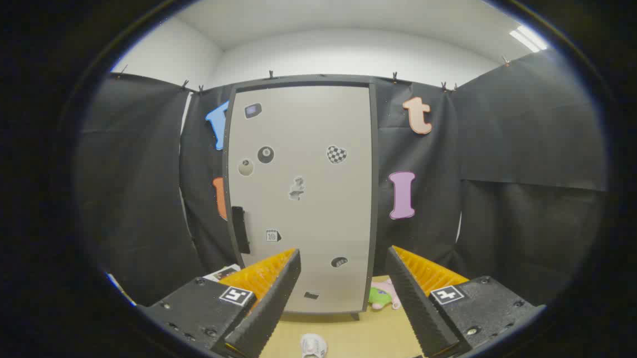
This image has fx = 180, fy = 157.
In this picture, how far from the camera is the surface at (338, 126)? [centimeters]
Roughly 40.6 centimeters from the viewpoint.
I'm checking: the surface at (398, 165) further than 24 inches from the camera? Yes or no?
yes
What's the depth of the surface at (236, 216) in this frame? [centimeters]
It's 43.2 centimeters away.
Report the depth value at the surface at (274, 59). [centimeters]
About 104.3 centimeters.
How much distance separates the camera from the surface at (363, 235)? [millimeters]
Depth: 417 millimeters.
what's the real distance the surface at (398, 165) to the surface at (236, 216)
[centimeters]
I'd say 88.1 centimeters.
